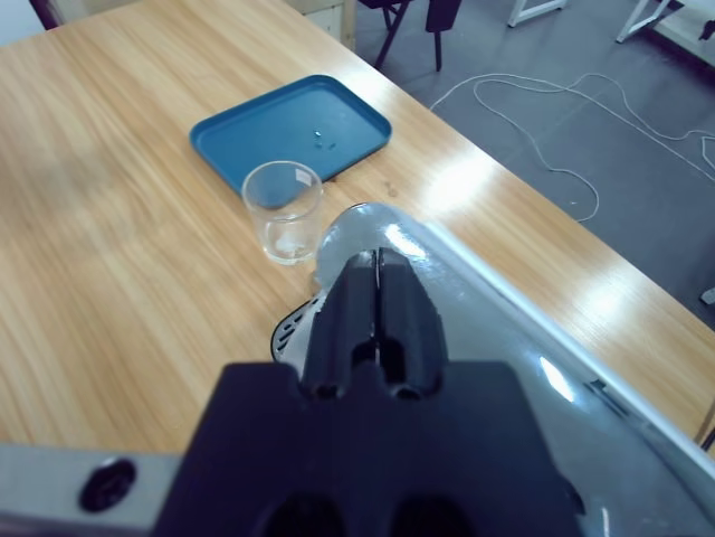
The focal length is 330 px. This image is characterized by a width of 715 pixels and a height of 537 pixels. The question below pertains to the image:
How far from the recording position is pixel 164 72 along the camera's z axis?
0.48m

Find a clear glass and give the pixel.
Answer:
(282, 212)

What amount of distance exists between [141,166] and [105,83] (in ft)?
0.59

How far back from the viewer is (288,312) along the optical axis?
0.34 metres

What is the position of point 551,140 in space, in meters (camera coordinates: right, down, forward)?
(0.956, -0.746, 1.713)

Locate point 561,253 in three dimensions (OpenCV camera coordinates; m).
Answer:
(0.243, -0.039, 0.414)

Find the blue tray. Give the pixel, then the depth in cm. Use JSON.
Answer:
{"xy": [293, 133], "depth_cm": 44.8}

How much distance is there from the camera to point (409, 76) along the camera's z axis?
180.7 cm

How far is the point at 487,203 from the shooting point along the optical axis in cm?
43.7

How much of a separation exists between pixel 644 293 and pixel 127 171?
63.7 cm

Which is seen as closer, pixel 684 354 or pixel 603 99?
pixel 684 354

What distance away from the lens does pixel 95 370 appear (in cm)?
28.8

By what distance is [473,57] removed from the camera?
1976 millimetres

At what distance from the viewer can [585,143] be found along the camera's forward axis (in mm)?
1738

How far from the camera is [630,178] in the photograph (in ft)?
5.43

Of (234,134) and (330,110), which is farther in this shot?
(330,110)

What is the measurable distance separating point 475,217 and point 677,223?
1.76m

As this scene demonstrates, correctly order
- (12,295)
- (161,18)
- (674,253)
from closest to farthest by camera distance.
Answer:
(12,295) < (161,18) < (674,253)

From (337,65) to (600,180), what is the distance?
63.68 inches
